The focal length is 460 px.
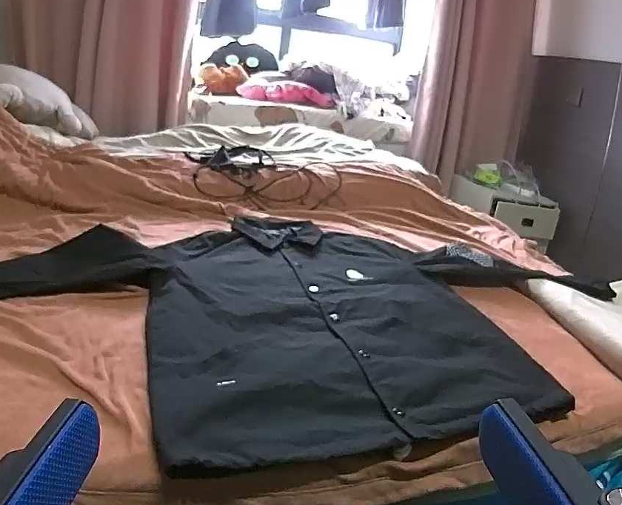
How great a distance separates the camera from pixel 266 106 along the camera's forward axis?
6.565ft

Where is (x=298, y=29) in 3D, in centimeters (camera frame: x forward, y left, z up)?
(268.3, 6.3, 142.5)

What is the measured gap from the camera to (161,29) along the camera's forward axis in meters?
1.666

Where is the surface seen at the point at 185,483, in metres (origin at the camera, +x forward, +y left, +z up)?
(0.351, 0.107, -0.201)

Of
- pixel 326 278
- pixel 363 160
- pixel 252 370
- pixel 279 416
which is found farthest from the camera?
pixel 363 160

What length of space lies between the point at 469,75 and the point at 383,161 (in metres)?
0.902

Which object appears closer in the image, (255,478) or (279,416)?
(255,478)

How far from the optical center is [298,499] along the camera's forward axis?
0.384 metres

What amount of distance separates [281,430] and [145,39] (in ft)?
5.805

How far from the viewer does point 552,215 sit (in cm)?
193.3

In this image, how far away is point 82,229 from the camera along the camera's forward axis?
2.942ft

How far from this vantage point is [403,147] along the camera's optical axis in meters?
2.177

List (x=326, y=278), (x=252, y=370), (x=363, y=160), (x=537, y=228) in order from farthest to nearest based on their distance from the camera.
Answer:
(x=537, y=228), (x=363, y=160), (x=326, y=278), (x=252, y=370)

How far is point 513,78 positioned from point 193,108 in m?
1.585

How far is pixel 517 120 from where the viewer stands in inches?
86.67

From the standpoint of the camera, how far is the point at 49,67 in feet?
5.308

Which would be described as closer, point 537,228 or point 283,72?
point 537,228

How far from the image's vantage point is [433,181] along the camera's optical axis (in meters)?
1.534

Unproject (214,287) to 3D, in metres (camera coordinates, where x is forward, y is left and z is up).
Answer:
(0.668, 0.143, -0.053)

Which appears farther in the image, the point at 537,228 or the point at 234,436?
the point at 537,228

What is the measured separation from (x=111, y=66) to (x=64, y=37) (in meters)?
0.270

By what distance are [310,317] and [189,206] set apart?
0.553 m

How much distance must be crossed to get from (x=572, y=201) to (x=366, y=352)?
182.9 centimetres
